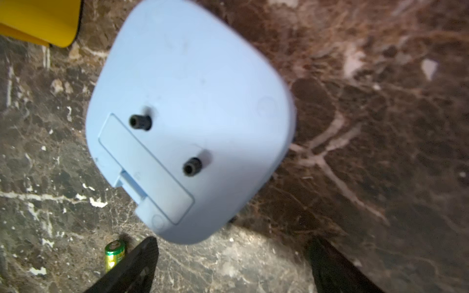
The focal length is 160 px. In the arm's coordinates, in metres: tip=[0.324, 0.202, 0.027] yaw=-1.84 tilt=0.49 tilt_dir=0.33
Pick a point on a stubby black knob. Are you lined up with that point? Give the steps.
Stubby black knob: pixel (140, 122)
Spot straight below the gripper: (239, 231)
Error right in the image ≈ -0.031 m
Error up in the image ≈ 0.063 m
Image right, in the arm's axes = (cos(yaw), sin(yaw)) = (cos(-1.84), sin(-1.84)) = (-0.266, -0.964)
Image up, in the arm's axes = (-sin(yaw), cos(yaw)) = (0.964, -0.266)
Move = error right × image right + error up × image up = -0.031 × (-0.266, -0.964) + 0.063 × (0.964, -0.266) = (0.069, 0.013) m
Target = tip + move = (0.324, 0.202) + (0.069, 0.013) = (0.393, 0.215) m
Distance to move = √(0.069² + 0.013²) = 0.070 m
Lined up (within 0.02 m)? 0.070 ≥ 0.02, so no
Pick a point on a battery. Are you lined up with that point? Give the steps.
Battery: pixel (114, 249)
Spot straight below the gripper: (239, 231)
Error right in the image ≈ -0.100 m
Error up in the image ≈ -0.026 m
Image right, in the arm's axes = (cos(yaw), sin(yaw)) = (cos(-1.84), sin(-1.84)) = (-0.266, -0.964)
Image up, in the arm's axes = (-sin(yaw), cos(yaw)) = (0.964, -0.266)
Move = error right × image right + error up × image up = -0.100 × (-0.266, -0.964) + (-0.026) × (0.964, -0.266) = (0.002, 0.103) m
Target = tip + move = (0.324, 0.202) + (0.002, 0.103) = (0.326, 0.305) m
Distance to move = √(0.002² + 0.103²) = 0.103 m
Lined up (within 0.02 m)? 0.103 ≥ 0.02, so no
